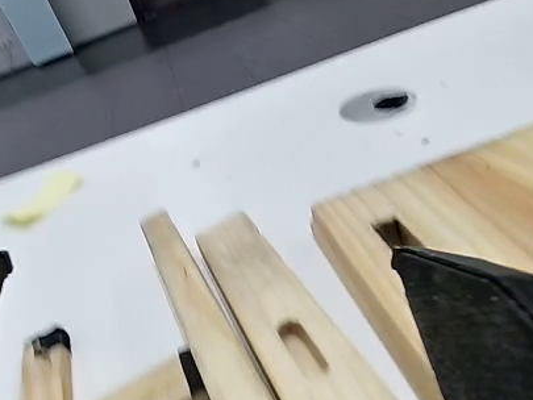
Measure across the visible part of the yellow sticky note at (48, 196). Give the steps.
Real size ≈ 9.1 cm
Edges: (13, 226), (76, 174)
Apparent size = √((76 - 13)² + (226 - 174)²) = 82 px
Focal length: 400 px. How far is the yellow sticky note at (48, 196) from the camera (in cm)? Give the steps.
Depth = focal length · real size / apparent size = 400 · 9.1 / 82 = 44.4 cm
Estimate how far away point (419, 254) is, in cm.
8.7
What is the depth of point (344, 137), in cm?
35.5
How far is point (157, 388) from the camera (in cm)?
19.0
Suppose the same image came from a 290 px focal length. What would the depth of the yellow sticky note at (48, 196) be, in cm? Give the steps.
Depth = focal length · real size / apparent size = 290 · 9.1 / 82 = 32.2 cm
